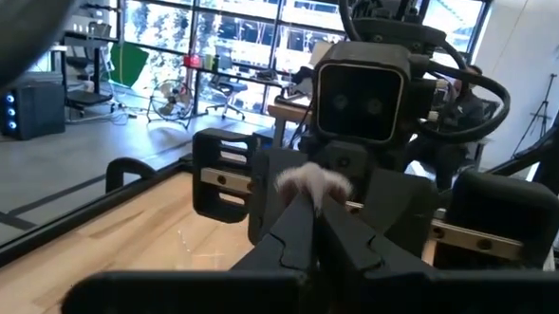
Input: Does the spot at pixel [263, 286] lie beyond 0.02 m of the camera?
[A] Yes
[B] No
Output: [A] Yes
Input: Does the spot at pixel [43, 129] lie beyond 7 m of the camera?
[A] No
[B] Yes
Output: [A] No
Input: Does the spot at pixel [337, 255] lie beyond 0.05 m of the camera?
[A] No
[B] Yes
Output: [B] Yes
Input: Does the spot at pixel [70, 91] lie beyond 1.8 m of the camera?
[A] Yes
[B] No
Output: [A] Yes
Input: Does the spot at pixel [327, 167] lie beyond 0.1 m of the camera?
[A] Yes
[B] No
Output: [A] Yes
Input: Does the spot at pixel [270, 19] lie beyond 3.1 m of the camera?
[A] No
[B] Yes
Output: [B] Yes
Input: Measure the straight-line distance from the spot at pixel [263, 286] to the spot at pixel [337, 255].
[A] 0.04 m
[B] 0.07 m
Output: [A] 0.04 m
Input: What's the camera depth reading for the spot at pixel [282, 0]?
[A] 2.16 m
[B] 4.13 m
Output: [B] 4.13 m
